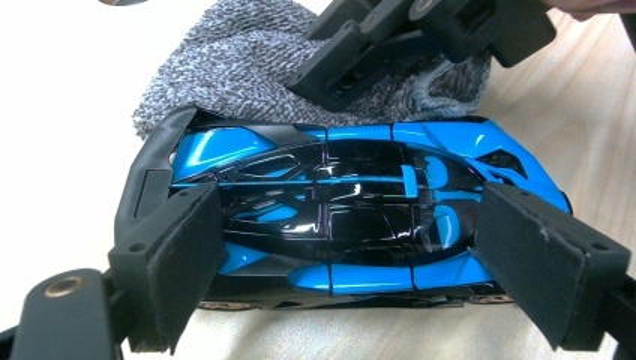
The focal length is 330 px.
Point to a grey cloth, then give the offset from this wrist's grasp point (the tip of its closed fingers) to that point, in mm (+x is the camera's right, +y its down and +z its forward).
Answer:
[240, 68], offset (-42, -55, 25)

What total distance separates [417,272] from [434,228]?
1.5 centimetres

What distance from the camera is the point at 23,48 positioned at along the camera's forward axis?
0.631 feet

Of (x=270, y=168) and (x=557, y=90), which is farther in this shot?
(x=557, y=90)

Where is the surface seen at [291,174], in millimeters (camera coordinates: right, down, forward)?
(-9, -2, 109)

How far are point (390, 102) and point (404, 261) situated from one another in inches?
2.53

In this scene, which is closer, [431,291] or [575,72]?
[431,291]

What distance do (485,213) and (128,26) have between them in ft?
0.74

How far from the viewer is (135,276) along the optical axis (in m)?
0.06

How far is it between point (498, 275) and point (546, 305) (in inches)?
0.60

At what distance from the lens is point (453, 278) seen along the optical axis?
0.10 metres

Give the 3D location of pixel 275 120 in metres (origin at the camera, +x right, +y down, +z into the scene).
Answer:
(-0.017, -0.024, 0.133)

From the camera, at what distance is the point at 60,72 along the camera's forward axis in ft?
0.60

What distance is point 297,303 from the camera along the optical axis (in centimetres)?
10.6

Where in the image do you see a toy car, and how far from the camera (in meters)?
(338, 218), 0.104 meters

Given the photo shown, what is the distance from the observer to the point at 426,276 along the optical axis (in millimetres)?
101

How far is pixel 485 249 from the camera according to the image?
3.44 inches

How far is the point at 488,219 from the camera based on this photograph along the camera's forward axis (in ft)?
0.28

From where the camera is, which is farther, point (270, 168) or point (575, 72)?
point (575, 72)
